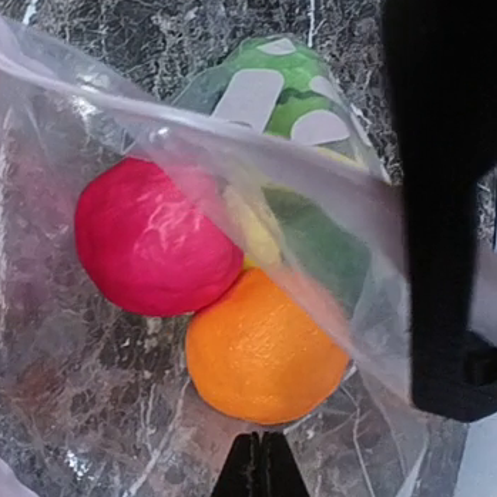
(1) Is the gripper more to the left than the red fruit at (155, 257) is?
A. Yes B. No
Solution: B. No
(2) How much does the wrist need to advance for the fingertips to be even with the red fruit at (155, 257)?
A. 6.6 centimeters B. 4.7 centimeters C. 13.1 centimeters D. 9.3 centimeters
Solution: D. 9.3 centimeters
